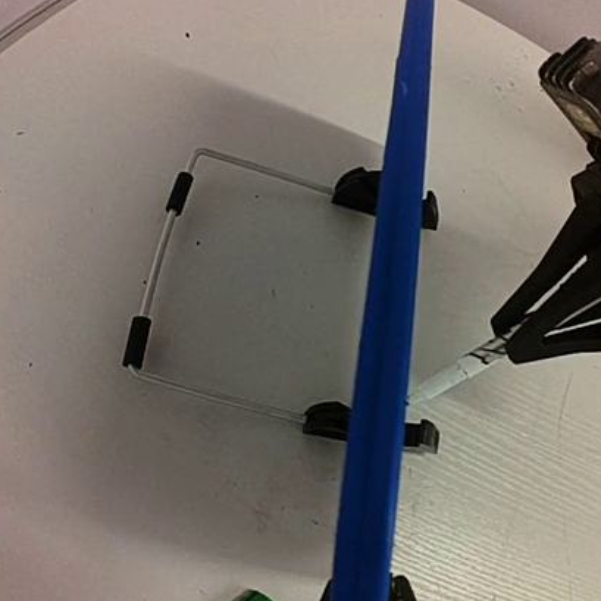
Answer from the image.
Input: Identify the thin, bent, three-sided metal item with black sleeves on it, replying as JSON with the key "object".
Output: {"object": "wire frame or stand"}
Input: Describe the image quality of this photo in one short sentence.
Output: The photo is somewhat grainy and soft, with muted lighting.
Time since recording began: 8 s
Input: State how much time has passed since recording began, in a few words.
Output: 8 seconds
Input: Give me the depth of the spot at (517, 481). Report lengths in m. Number only.
Output: 0.294
Input: Is the gripper currently to the right of the spot at (517, 481), so that it must move left? (Y/N)
Output: N
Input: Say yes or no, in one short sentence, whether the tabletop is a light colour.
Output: Yes, the tabletop is a light colour.
